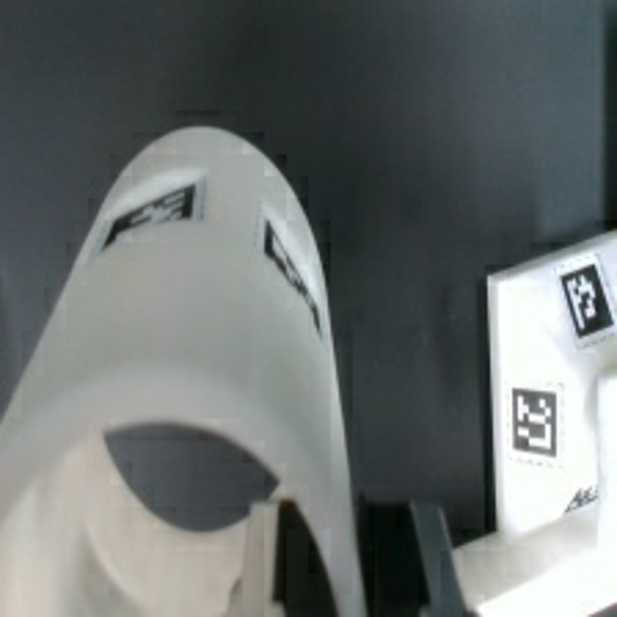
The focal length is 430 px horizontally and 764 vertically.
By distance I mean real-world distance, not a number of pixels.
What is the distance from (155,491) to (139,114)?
10.3cm

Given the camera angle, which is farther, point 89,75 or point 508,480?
point 508,480

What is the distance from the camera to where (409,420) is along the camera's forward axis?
0.773ft

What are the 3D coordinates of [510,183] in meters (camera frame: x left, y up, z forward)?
(-0.103, 0.035, 0.227)

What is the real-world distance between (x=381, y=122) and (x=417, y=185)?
0.03m

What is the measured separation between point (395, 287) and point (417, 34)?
70 mm

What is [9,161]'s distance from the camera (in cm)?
19.0

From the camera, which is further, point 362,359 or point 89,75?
point 362,359

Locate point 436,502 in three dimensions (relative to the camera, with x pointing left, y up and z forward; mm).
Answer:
(-69, -63, 244)

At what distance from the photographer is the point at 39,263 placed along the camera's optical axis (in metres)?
0.20

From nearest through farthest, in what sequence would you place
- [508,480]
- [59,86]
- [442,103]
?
[59,86] < [442,103] < [508,480]

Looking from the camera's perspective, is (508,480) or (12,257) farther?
(508,480)

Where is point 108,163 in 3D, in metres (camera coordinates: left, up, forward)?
(0.092, 0.035, 0.197)

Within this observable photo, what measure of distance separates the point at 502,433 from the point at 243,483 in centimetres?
13.9

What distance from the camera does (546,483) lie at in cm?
23.0

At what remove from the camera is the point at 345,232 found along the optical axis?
0.712 feet

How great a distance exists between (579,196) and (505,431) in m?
0.08

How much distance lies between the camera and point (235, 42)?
0.20 metres

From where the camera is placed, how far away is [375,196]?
0.22 metres

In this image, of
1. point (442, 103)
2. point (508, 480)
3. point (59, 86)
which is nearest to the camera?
point (59, 86)

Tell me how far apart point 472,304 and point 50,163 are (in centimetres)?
20.7

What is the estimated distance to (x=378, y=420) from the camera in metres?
0.23

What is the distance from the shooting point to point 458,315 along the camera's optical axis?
232 mm
